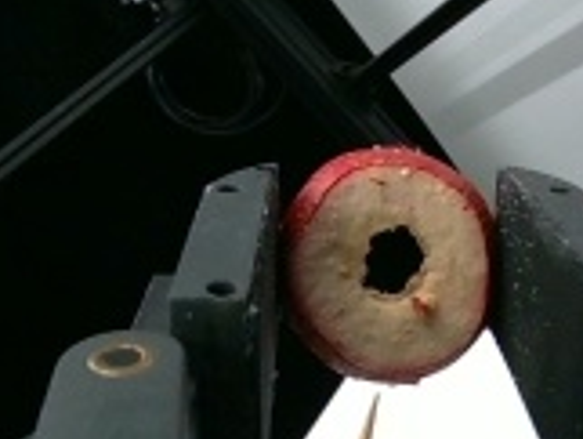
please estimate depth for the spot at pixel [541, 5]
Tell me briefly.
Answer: The spot at pixel [541, 5] has a depth from the camera of 5 feet.
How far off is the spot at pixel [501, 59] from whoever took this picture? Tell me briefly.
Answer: Relative to the camera, the spot at pixel [501, 59] sits at a depth of 5 feet.
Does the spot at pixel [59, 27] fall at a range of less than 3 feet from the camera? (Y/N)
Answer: N
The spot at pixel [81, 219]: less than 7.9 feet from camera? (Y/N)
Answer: Y
